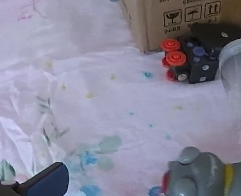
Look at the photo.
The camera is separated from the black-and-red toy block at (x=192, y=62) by 26 centimeters.
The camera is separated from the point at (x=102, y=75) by 30 centimeters.
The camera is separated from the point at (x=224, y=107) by 25 centimeters.
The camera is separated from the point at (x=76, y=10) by 39 centimeters.
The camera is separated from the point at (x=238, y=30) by 29 centimeters.
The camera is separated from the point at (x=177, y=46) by 28 centimeters.
